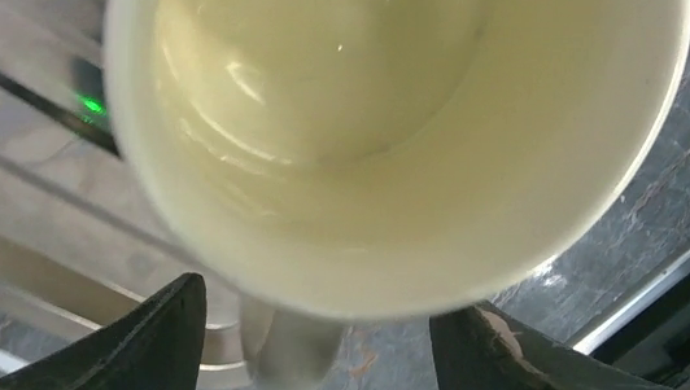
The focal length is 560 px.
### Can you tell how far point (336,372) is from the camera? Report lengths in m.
0.226

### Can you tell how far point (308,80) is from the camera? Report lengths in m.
0.163

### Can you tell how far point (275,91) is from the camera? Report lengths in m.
0.162

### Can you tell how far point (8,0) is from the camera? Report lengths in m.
0.145

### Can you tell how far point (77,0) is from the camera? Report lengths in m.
0.148

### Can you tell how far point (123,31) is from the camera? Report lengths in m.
0.075

